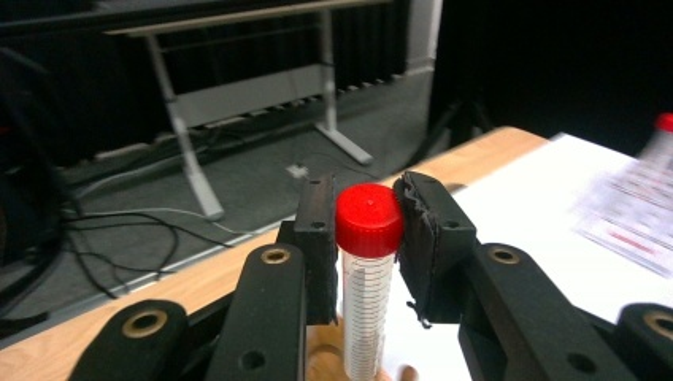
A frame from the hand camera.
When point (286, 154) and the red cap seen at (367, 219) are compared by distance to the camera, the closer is the red cap seen at (367, 219).
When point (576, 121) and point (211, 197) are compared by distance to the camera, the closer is point (576, 121).
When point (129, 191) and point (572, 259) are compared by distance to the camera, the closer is point (572, 259).
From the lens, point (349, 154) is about 1.72 m away.
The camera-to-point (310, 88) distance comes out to 1.78 m.
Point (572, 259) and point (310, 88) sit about 1.59 m from each other.
